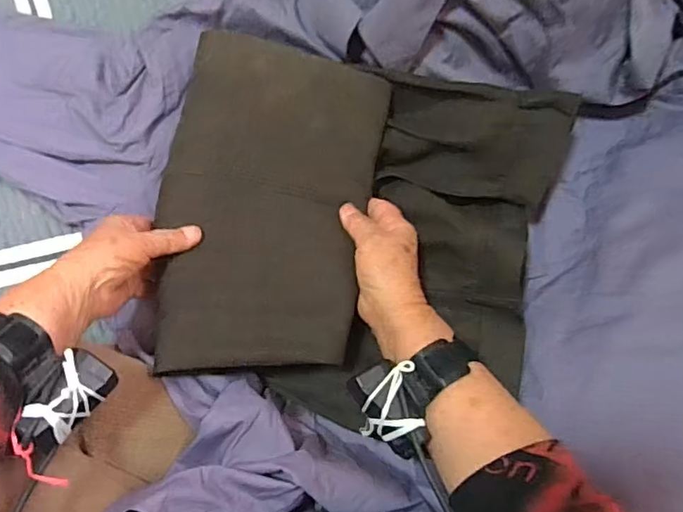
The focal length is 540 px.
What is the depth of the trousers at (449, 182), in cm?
49.2
